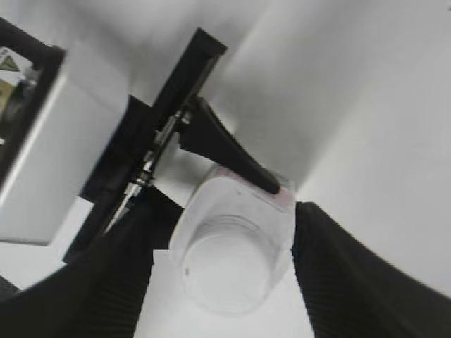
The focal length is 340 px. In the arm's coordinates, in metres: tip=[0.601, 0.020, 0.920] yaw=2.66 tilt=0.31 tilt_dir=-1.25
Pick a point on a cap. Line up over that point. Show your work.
Cap: pixel (230, 270)
Going straight down, the gripper lands at: (244, 186)
Gap right in the picture ~ -0.001 m
Gap up in the picture ~ -0.026 m
Picture right, in the arm's axes = (cos(yaw), sin(yaw)) = (cos(2.66), sin(2.66)) = (-0.886, 0.463)
Picture up, in the arm's axes = (-sin(yaw), cos(yaw)) = (-0.463, -0.886)
Move = gap right * picture right + gap up * picture up = -0.001 * (-0.886, 0.463) + (-0.026) * (-0.463, -0.886) = (0.013, 0.023) m
Target = tip + move = (0.601, 0.020) + (0.013, 0.023) = (0.614, 0.043) m
Distance to move = sqrt(0.013**2 + 0.023**2) = 0.026 m
Lined up before the move (within 0.02 m)? 0.026 >= 0.02, so no
